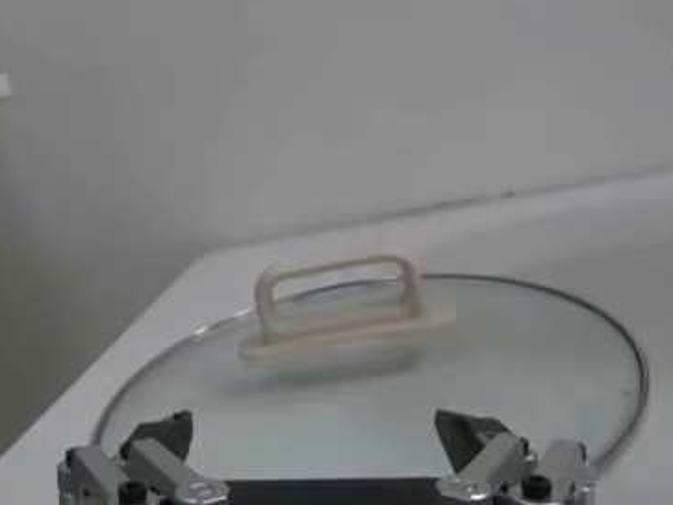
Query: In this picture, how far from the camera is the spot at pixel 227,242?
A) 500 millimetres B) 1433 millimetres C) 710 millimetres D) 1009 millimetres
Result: C)
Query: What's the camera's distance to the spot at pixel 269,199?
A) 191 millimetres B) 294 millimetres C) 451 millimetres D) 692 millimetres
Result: D)
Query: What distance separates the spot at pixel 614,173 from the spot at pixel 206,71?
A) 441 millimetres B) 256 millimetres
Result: A)
